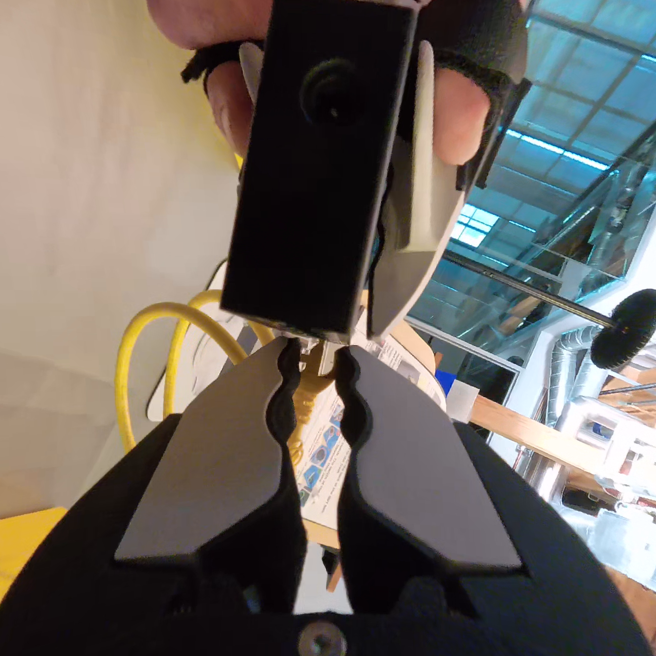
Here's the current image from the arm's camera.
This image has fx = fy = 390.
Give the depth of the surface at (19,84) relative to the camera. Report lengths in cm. 21.1 cm, roughly.
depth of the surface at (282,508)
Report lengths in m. Roughly 0.067 m.
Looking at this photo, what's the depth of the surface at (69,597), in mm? 52 mm or so.
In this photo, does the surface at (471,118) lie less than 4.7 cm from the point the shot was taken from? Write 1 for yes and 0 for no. 0
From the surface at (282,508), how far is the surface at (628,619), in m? Best guess: 0.055 m.
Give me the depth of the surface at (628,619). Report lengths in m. Maybe 0.052 m.
